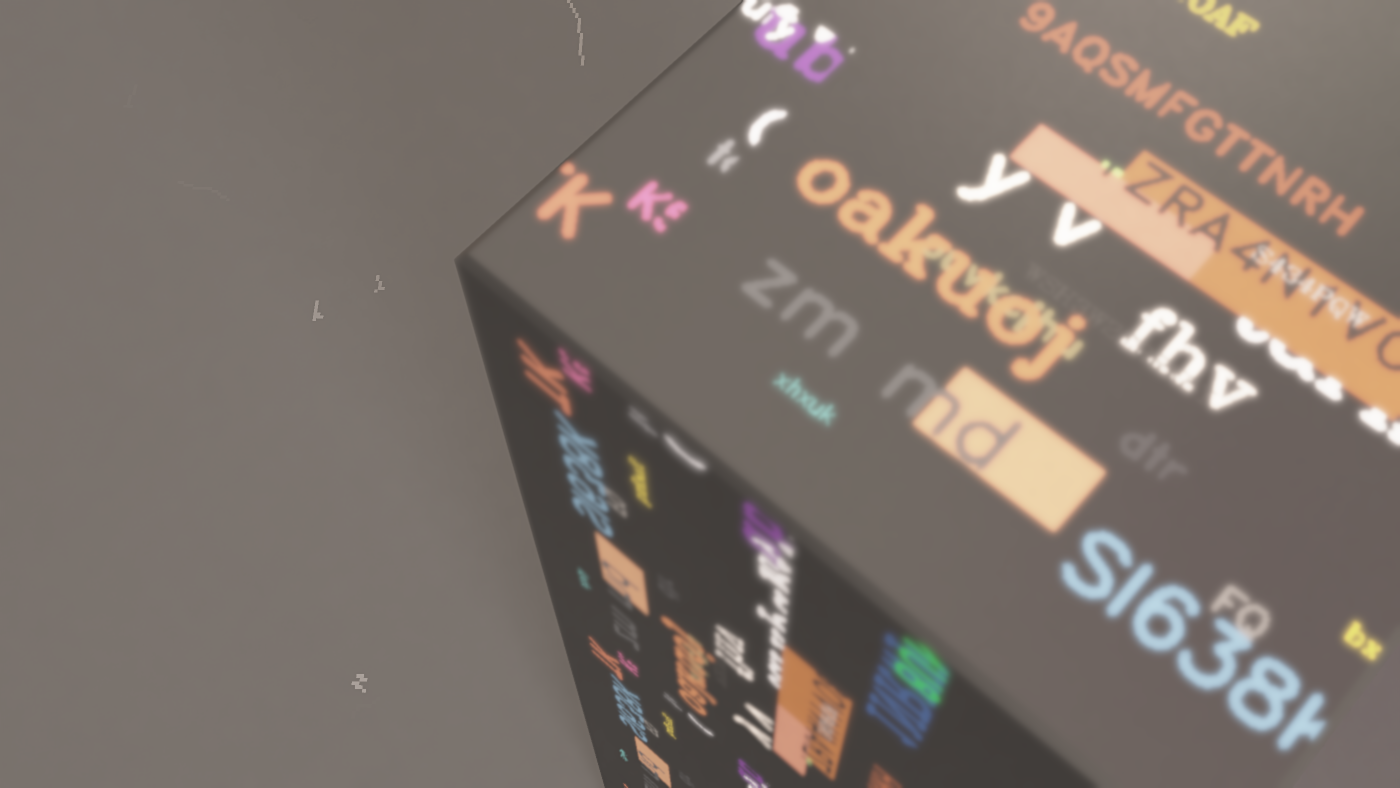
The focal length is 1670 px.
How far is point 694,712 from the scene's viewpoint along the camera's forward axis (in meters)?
0.19

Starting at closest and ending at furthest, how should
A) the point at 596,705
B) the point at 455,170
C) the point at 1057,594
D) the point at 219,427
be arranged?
1. the point at 1057,594
2. the point at 596,705
3. the point at 219,427
4. the point at 455,170

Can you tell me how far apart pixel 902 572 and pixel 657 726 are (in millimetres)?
99

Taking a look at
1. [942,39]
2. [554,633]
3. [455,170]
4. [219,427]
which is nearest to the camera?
[942,39]

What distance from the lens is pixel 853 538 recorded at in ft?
0.38

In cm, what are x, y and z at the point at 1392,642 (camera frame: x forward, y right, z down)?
(11.3, 4.7, 1.7)

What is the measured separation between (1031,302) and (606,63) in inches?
10.65

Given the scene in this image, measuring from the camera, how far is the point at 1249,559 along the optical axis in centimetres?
11.6

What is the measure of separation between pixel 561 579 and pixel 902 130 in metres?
0.07

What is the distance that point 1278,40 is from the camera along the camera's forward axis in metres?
0.14

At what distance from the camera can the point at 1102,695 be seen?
112mm

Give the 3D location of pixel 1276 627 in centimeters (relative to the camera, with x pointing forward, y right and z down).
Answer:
(11.4, 3.9, 1.6)

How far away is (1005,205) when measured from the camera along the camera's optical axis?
0.13 meters

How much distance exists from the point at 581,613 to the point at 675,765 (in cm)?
3.8

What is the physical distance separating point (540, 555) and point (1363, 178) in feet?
0.31

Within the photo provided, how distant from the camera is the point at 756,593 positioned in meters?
0.14

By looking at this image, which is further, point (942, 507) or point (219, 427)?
point (219, 427)

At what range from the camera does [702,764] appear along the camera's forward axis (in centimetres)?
20.5

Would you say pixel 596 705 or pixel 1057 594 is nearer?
pixel 1057 594

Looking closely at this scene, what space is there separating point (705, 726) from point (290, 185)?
22.0 centimetres

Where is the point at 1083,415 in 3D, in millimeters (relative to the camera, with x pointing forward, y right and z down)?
(121, 28, 2)

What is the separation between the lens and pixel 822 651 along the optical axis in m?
0.13
